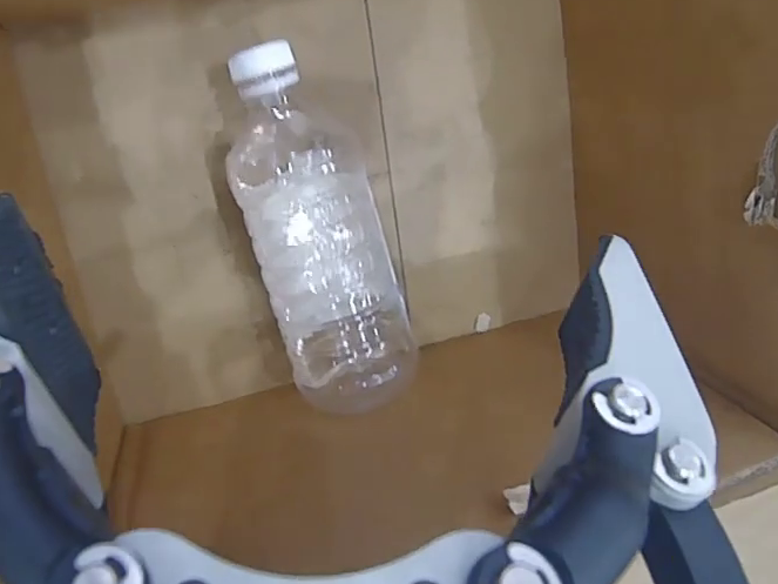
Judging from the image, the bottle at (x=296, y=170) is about 7.3 inches long.
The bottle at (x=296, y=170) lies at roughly 10.7 inches from the camera.
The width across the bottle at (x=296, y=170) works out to 2.5 inches.
